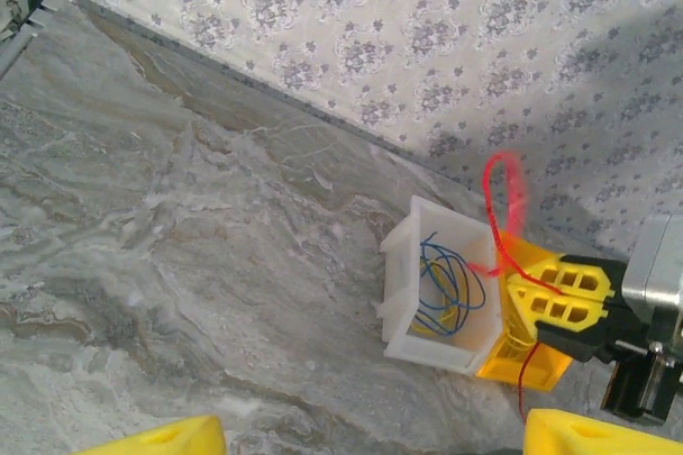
Aligning the TCP with the white bin at (399, 326) requires a shift to the right.
Moving straight along its axis, the tool tip reaches the level of the white bin at (399, 326) after 32 cm.
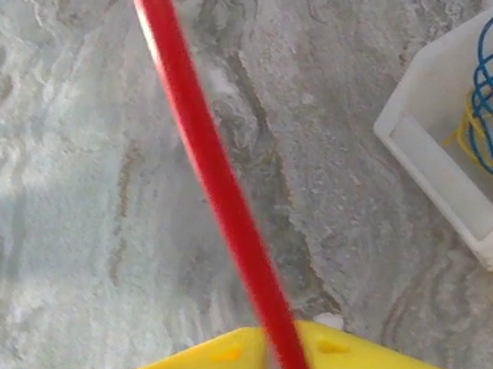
Aligning the TCP with the white bin at (430, 168) requires a shift to the right.
Moving straight along its axis, the tool tip reaches the level of the white bin at (430, 168) after 22 cm.
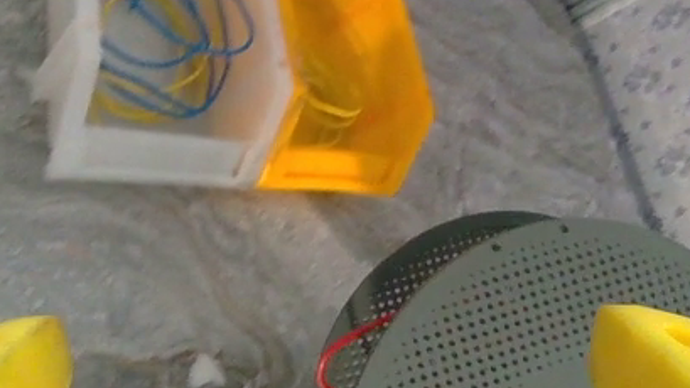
Aligning the TCP with the orange bin at (350, 53) requires a shift to the right.
Moving straight along its axis, the tool tip reaches the level of the orange bin at (350, 53) after 41 cm.
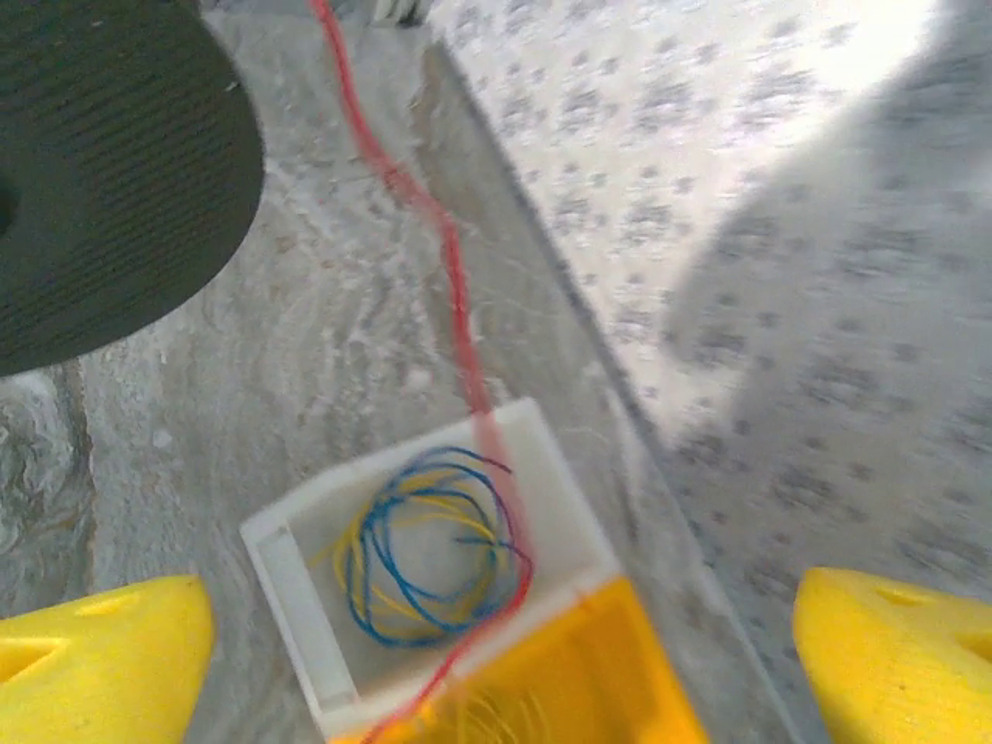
Aligning the TCP with the orange bin at (620, 659) requires a shift to the right.
Moving straight along its axis, the tool tip reaches the level of the white tray at (295, 597) after 17 cm.
